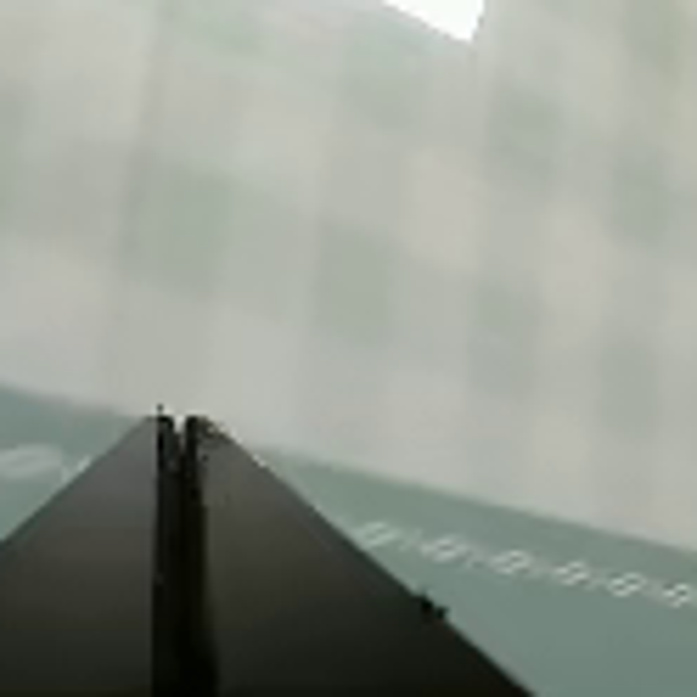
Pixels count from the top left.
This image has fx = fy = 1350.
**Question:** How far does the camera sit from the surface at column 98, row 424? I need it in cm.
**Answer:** 39.1 cm or so.

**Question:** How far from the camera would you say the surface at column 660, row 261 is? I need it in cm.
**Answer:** Around 58.9 cm.

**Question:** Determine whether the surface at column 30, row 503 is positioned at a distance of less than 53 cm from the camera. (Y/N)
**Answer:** Y

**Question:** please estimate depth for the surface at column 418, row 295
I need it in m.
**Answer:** Depth: 0.487 m.

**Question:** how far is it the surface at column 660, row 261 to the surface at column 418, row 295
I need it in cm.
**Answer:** 14.9 cm or so.

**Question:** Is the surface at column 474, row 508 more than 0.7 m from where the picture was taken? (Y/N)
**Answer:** N

